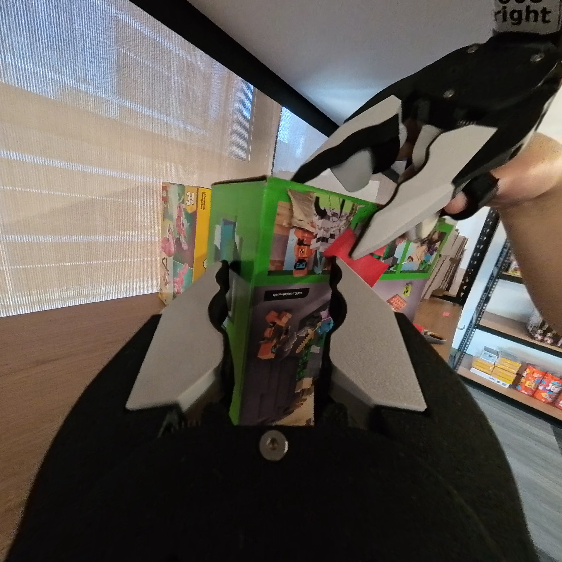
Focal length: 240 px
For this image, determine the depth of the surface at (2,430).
23.3 cm.
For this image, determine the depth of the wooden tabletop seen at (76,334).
39.0 cm.
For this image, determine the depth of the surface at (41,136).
37.7 cm.
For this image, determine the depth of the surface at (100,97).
41.5 cm.
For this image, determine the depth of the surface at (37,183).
38.9 cm.
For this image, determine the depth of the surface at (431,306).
83.5 cm.
